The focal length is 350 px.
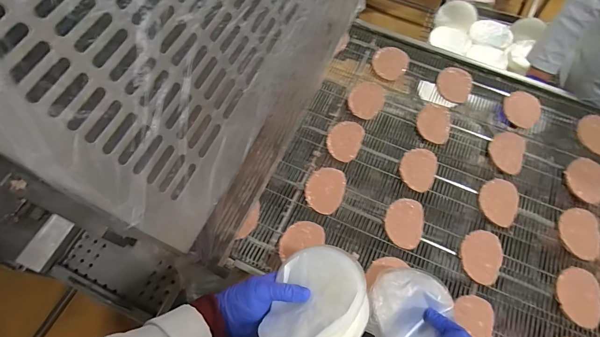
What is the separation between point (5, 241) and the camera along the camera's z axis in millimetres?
782

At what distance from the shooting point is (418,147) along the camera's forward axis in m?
0.715

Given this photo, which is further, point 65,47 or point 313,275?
point 313,275

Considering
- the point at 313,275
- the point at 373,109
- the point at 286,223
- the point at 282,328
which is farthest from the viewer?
the point at 373,109

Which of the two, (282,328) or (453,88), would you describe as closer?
(282,328)

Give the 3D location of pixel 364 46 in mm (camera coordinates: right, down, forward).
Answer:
(150, -284, 810)

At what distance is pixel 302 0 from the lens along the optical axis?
1.762 feet

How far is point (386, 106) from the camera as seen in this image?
73.8 centimetres

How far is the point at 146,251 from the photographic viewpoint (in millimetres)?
905

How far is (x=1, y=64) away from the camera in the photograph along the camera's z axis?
263 mm

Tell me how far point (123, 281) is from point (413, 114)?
0.808 meters

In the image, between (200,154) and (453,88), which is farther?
(453,88)

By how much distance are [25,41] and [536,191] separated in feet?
2.671

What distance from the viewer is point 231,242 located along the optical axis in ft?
1.775

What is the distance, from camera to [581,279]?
56.7 centimetres

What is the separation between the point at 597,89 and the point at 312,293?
1.122 metres

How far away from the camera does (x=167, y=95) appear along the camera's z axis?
1.239 ft

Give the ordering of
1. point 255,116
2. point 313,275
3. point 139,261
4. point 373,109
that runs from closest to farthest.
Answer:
point 313,275
point 255,116
point 373,109
point 139,261

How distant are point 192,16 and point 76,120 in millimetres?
172

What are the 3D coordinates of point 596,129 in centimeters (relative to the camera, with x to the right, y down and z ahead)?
(61.0, -8.0, 71.5)

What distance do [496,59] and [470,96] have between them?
50.9 cm

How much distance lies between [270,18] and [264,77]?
0.085 meters

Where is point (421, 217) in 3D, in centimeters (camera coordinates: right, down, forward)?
(22.0, 8.8, 62.8)
